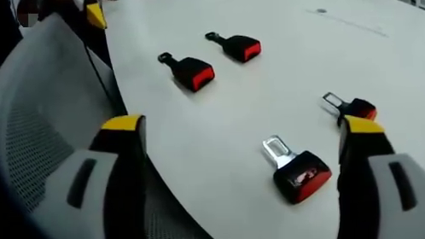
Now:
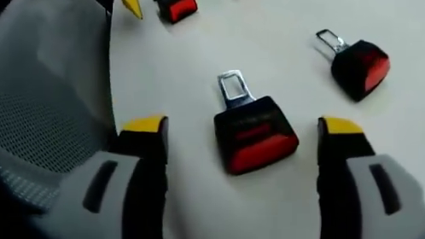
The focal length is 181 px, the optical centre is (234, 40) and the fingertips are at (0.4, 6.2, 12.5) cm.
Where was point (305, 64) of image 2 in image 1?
[318, 122]
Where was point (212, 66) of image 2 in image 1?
[248, 132]
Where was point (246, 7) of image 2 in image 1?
[255, 74]
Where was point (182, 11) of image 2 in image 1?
[202, 81]
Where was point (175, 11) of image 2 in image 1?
[197, 82]
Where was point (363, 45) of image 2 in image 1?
[358, 102]
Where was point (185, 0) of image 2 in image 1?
[205, 71]
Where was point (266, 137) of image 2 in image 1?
[314, 176]
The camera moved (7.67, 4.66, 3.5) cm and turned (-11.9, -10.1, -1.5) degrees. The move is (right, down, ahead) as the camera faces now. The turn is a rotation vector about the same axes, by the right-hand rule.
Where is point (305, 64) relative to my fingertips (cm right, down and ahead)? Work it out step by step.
In image 1: (318, 122)
Lens distortion: too large to triangulate
Depth ≈ 17.1 cm
Right of the camera ≈ 7.1 cm
Down from the camera ≈ 2.4 cm
Offset = (right, down, depth) - fingertips = (7.1, 2.4, 17.1) - (0.4, 6.2, 12.5) = (6.7, -3.8, 4.6) cm
Is that point where the fingertips would close? no
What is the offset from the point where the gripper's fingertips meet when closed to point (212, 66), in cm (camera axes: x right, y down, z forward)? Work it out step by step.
In image 1: (248, 132)
Lens distortion: large, but it has little effect on this depth
With the camera's turn undone = (248, 132) rotated by (11.9, 10.1, 1.5) degrees = (277, 91)
Disparity in x = 277 - 212 = 65 px
Pixels from centre = 277 - 234 = 43 px
Depth = (focal length × move right - pixels from centre × move ahead) / disparity = (181 × 7.67 - 43 × 3.5) / 65 = (1388.27 - 150.5) / 65 = 1237.77 / 65 = 19.0 cm
Right of the camera = (x - centre x) × depth / focal length = (212 - 234) × 19.0 / 181 = -2.3 cm
Down from the camera = (y - centre y) × depth / focal length = (66 - 40) × 19.0 / 181 = 2.7 cm
Offset = (right, down, depth) - fingertips = (-2.3, 2.7, 19.0) - (0.4, 6.2, 12.5) = (-2.7, -3.5, 6.5) cm
Is that point where the fingertips would close? no
